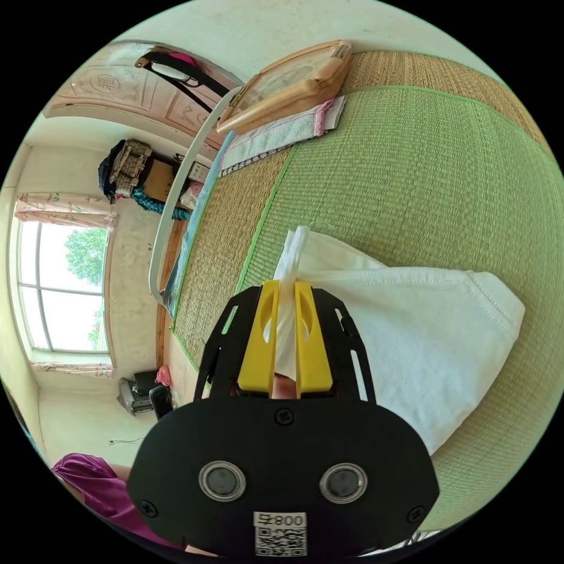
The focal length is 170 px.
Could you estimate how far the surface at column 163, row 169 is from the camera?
Approximately 125.8 centimeters.
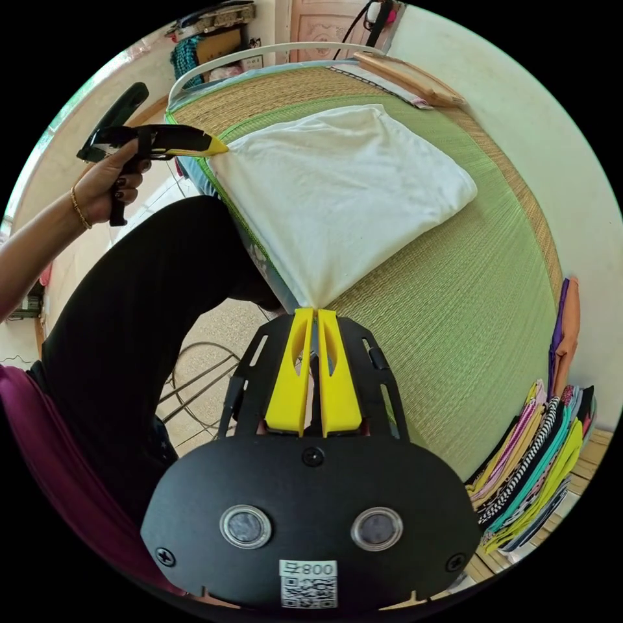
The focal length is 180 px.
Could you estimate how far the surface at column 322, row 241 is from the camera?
Approximately 19.8 centimeters.
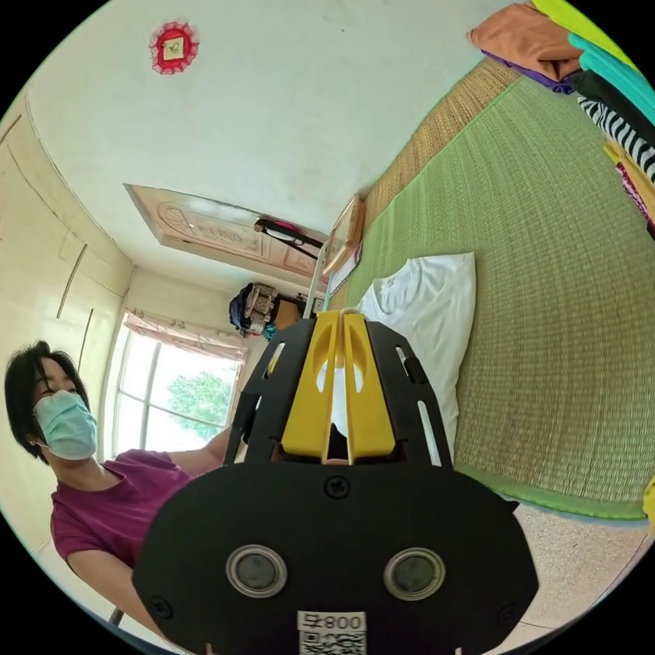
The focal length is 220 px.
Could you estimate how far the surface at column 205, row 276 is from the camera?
Approximately 261.5 centimeters.
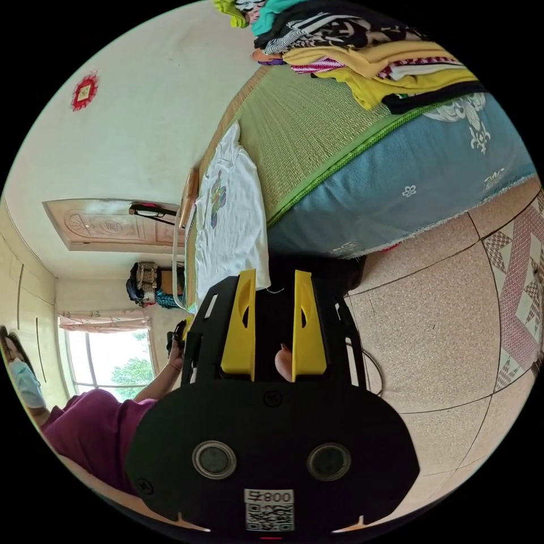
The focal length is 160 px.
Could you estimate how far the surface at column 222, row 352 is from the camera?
Approximately 6.5 centimeters.
